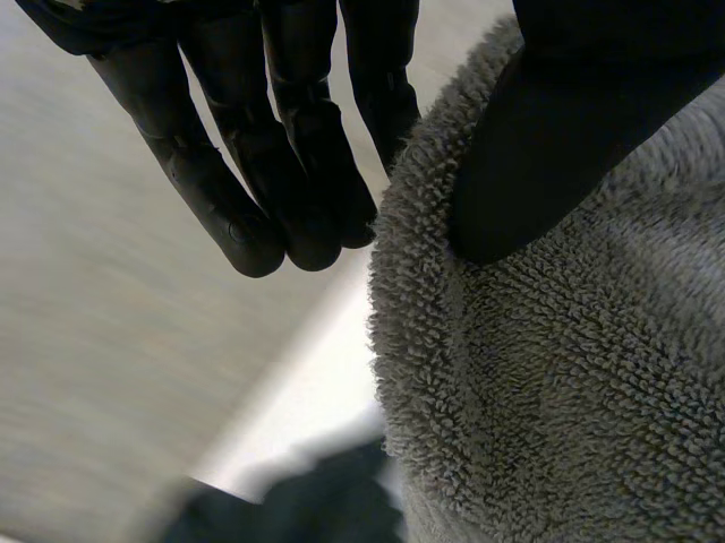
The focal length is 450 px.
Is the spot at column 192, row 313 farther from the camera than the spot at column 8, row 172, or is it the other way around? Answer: The spot at column 192, row 313.
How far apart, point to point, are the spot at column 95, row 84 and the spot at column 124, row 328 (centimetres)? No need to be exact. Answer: 27 cm.
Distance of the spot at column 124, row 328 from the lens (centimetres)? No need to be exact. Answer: 51 cm.
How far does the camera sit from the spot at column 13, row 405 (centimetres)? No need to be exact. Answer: 48 cm.
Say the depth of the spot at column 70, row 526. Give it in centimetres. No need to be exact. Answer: 52 cm.
